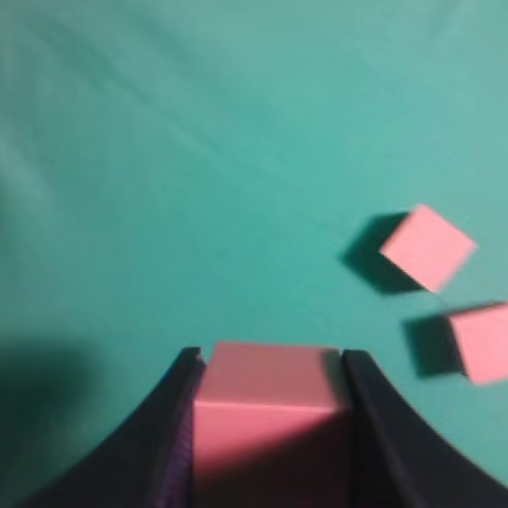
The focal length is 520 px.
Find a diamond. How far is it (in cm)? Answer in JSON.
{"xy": [429, 247], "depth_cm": 23.7}
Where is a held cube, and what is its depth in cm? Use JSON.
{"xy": [268, 406], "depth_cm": 9.2}
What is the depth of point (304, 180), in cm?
27.5
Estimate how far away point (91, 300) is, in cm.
28.9
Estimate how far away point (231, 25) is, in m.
0.288
